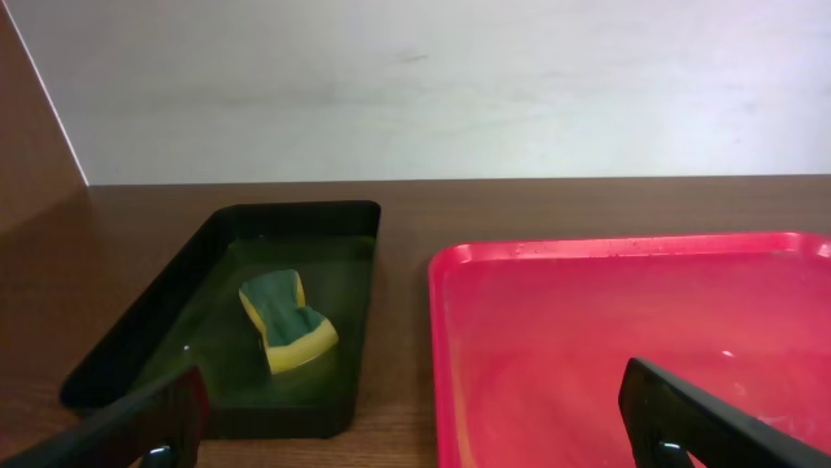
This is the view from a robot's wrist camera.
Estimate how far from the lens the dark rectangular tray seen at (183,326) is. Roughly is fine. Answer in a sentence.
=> That's 14 in.
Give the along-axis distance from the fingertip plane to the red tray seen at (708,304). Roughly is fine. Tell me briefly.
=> 9 in along the approach axis.
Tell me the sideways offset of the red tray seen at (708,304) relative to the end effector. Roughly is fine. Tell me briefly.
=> Roughly 10 in right for the red tray seen at (708,304).
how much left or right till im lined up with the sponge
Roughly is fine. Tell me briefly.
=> 3 in left, roughly.
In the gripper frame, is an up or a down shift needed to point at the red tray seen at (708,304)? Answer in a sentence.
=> In the gripper frame, the vertical direction toward the red tray seen at (708,304) is down.
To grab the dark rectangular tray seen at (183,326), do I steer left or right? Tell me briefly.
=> Should be left.
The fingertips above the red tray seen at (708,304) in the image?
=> No.
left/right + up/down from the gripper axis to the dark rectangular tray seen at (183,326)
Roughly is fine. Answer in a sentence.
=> The sideways and vertical offset from the gripper's axis to the dark rectangular tray seen at (183,326) is 8 in left and 6 in down.
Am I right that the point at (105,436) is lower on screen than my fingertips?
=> Yes.
